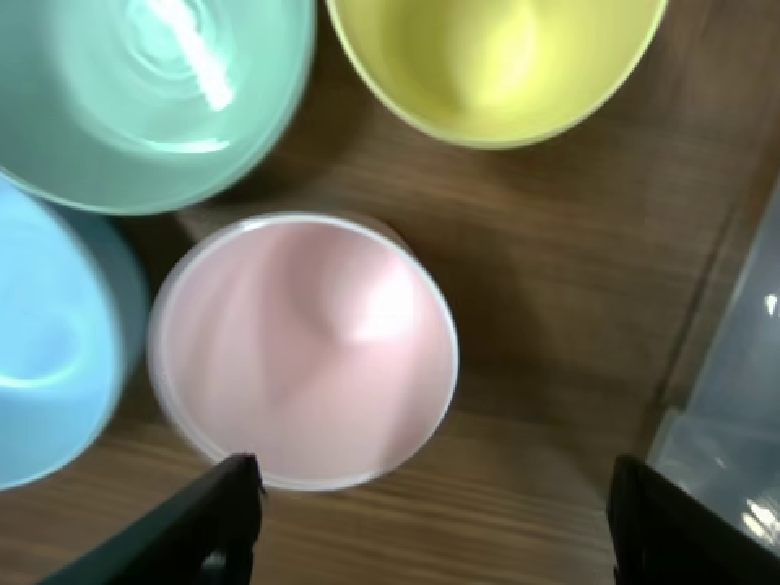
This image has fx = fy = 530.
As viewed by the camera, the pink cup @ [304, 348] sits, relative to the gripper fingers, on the left.
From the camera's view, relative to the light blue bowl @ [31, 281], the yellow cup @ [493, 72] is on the right.
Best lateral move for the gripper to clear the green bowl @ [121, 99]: right.
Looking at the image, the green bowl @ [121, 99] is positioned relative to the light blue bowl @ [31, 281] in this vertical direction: up.
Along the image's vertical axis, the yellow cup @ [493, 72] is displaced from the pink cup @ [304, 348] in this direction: up.
